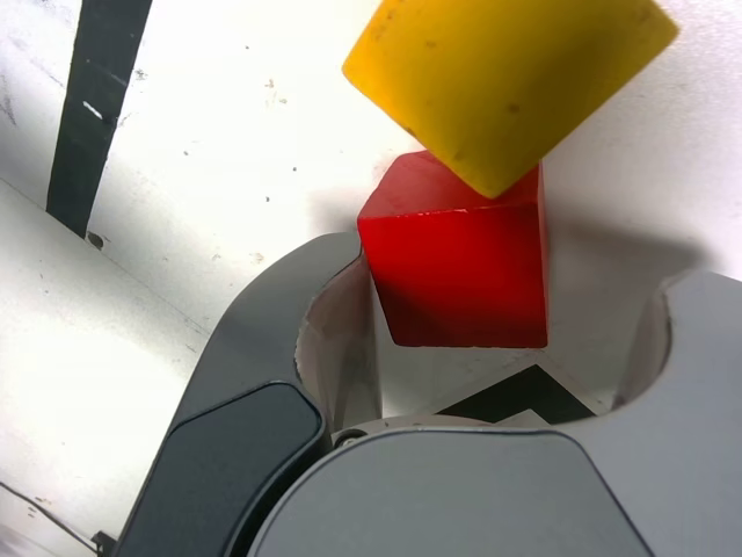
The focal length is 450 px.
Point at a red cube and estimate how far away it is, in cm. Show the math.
Pixel: (458, 262)
Edges: (363, 249), (546, 249)
Apparent size = 546 − 363 = 183 px
Real size ≈ 4.2 cm
Distance from the camera = focal length × real size ÷ apparent size = 450 × 4.2 ÷ 183 = 10.3 cm
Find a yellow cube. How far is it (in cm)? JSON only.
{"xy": [504, 77], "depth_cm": 8.0}
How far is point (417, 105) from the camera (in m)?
0.086
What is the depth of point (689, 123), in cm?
10.8
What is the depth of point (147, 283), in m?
0.210
